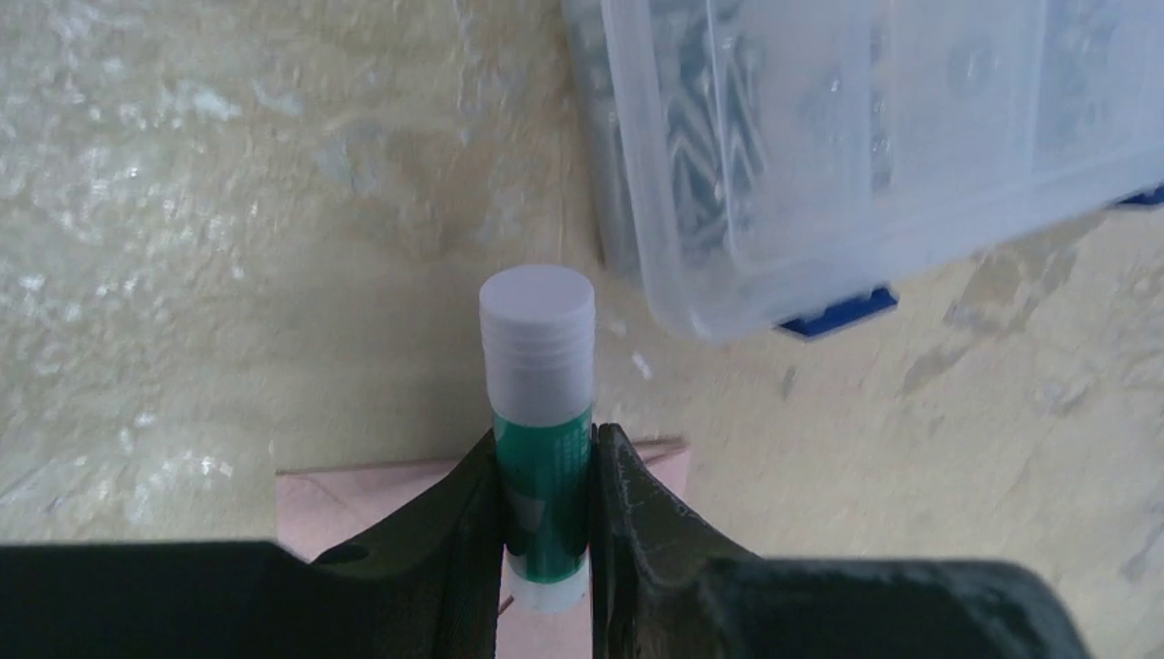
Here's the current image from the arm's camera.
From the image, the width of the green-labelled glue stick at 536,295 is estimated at 1.7 centimetres.
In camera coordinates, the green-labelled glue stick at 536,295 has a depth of 9.8 centimetres.
